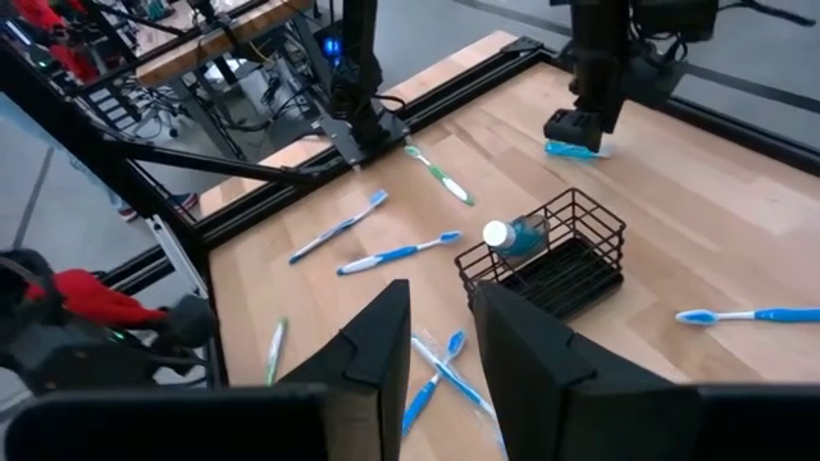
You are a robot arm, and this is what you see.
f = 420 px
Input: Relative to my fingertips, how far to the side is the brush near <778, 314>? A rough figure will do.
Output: 33 centimetres right
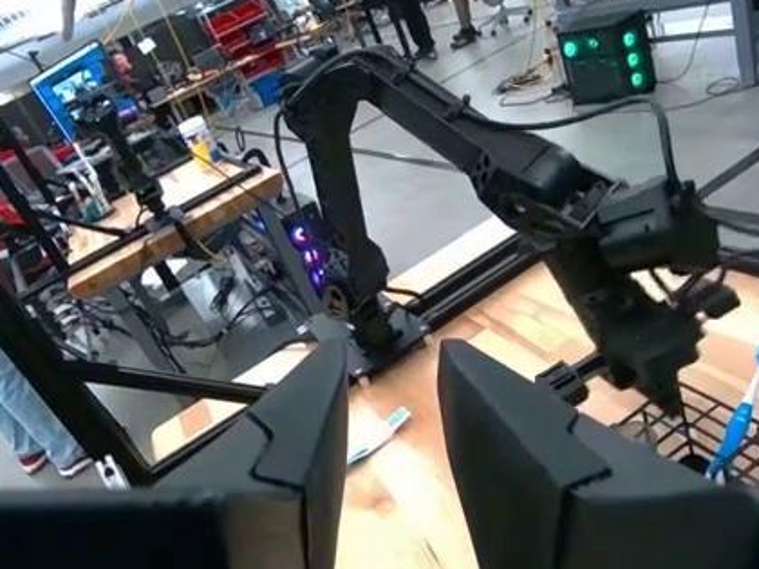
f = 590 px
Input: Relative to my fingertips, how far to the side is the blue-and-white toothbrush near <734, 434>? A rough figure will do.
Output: 26 centimetres right
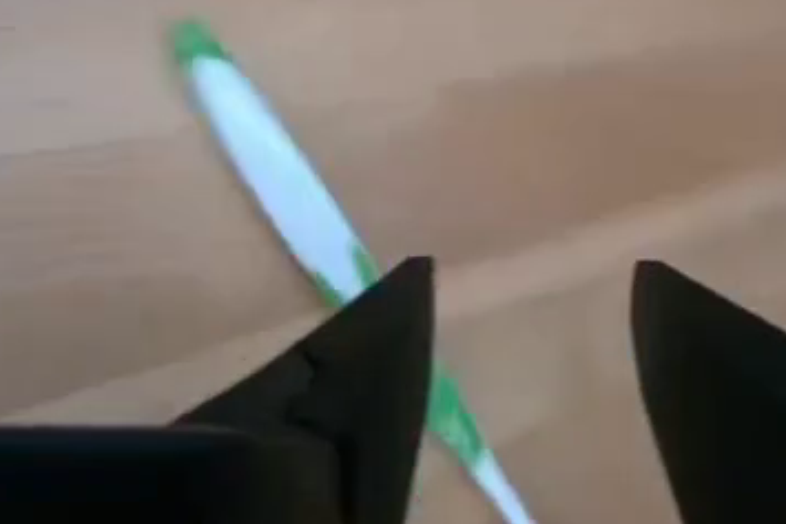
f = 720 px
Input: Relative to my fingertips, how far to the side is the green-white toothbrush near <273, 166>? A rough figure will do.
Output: 5 centimetres left
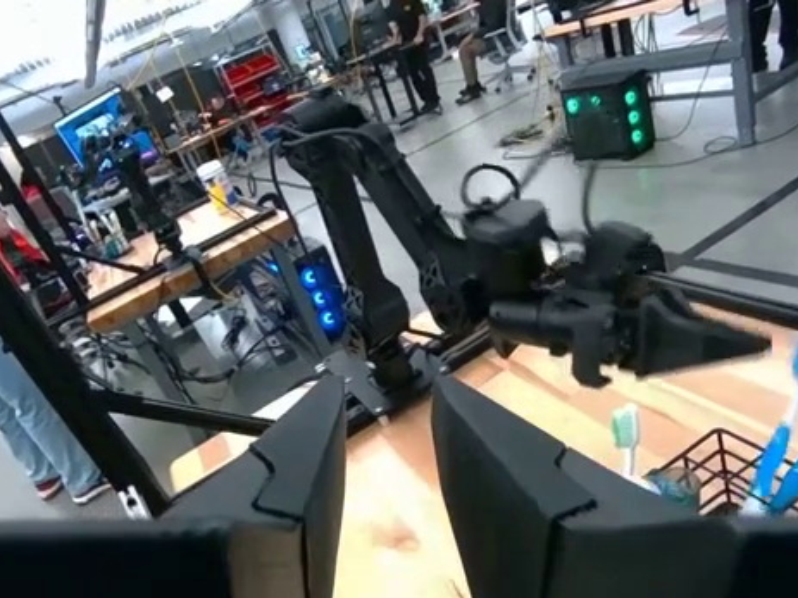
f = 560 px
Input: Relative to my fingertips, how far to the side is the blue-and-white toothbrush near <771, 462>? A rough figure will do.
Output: 29 centimetres right
